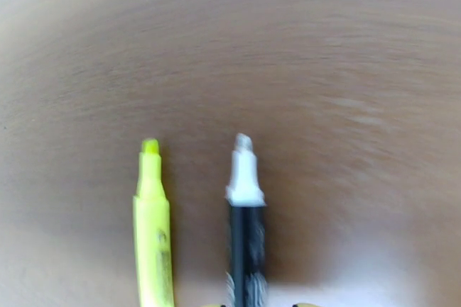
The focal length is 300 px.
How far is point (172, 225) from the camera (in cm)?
13.0
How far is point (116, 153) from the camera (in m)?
0.134
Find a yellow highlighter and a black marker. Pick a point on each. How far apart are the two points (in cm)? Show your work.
Yellow highlighter: at (152, 238), depth ~ 11.6 cm
Black marker: at (246, 238), depth ~ 11.6 cm
Offset in the image plane ~ 3.9 cm
Depth offset = 11.6 - 11.6 = 0.0 cm
Straight-line distance = sqrt(offset in the image plane**2 + depth offset**2) = sqrt(3.9**2 + 0.0**2) = 3.9 cm
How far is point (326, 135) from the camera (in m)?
0.127
